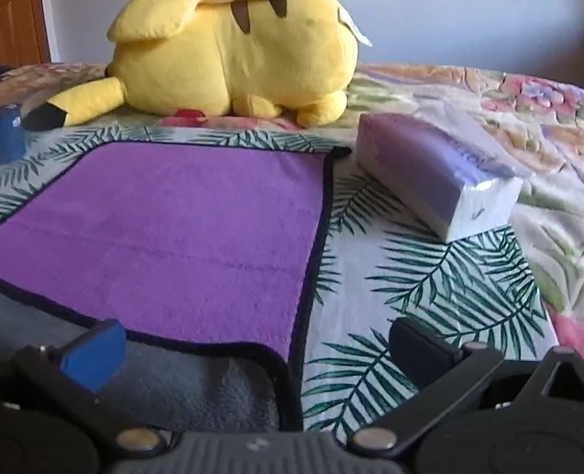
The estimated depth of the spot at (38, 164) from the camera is 16in.
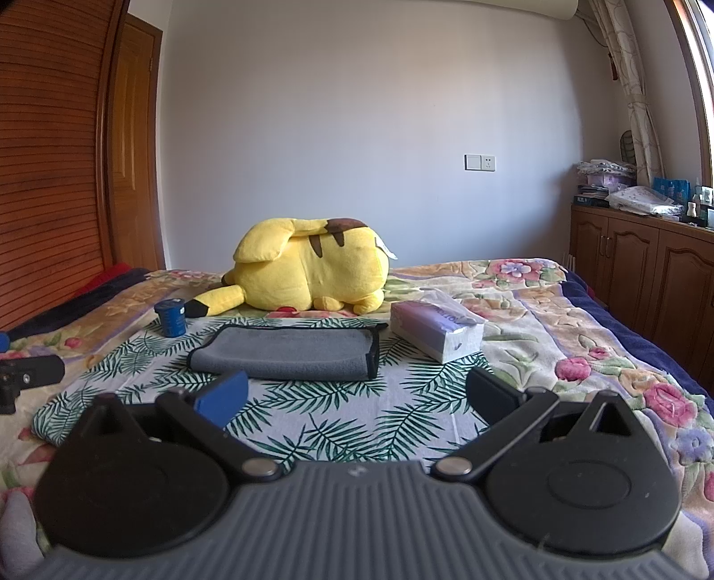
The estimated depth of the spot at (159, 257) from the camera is 70in.
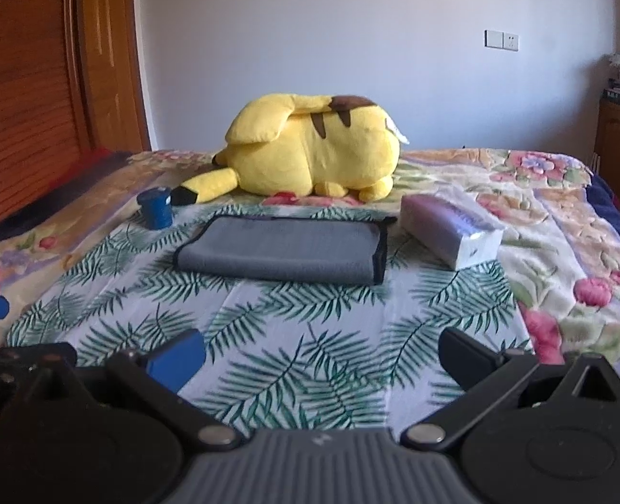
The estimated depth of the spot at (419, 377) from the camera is 12in.
